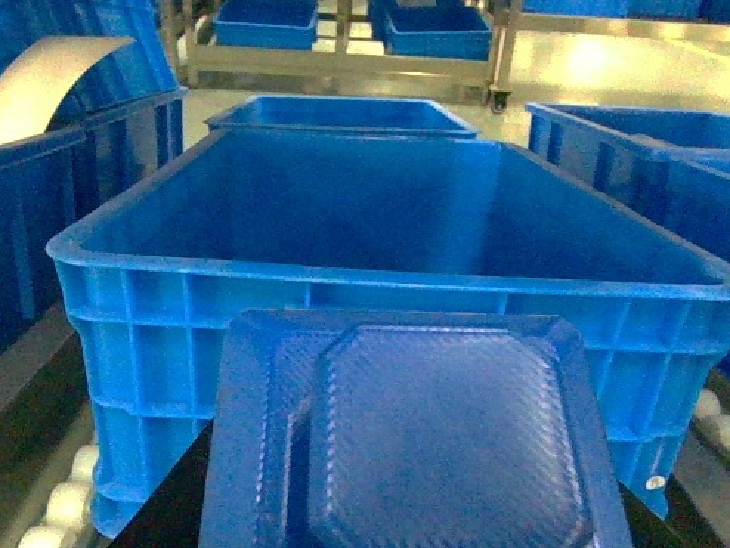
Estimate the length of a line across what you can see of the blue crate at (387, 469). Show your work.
Actual size ≈ 4.3 cm
Edges: (210, 469), (611, 469)
Size in pixels = 611 − 210 = 401 px
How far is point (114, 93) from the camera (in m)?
0.73
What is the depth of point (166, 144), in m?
0.95
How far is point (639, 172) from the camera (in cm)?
65.4
